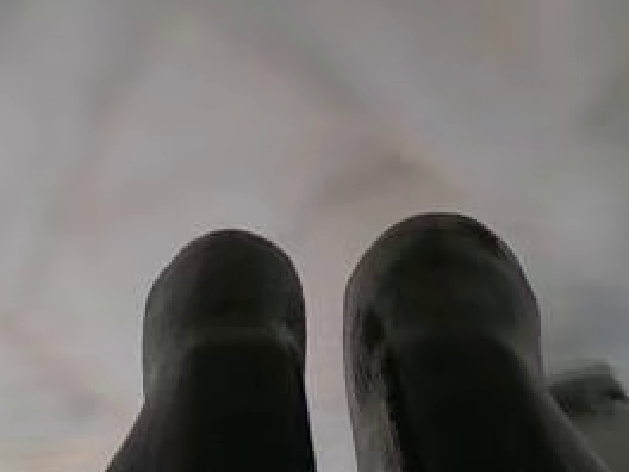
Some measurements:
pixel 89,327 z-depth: 61.8 centimetres
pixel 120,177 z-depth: 61.3 centimetres
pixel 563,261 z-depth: 60.8 centimetres
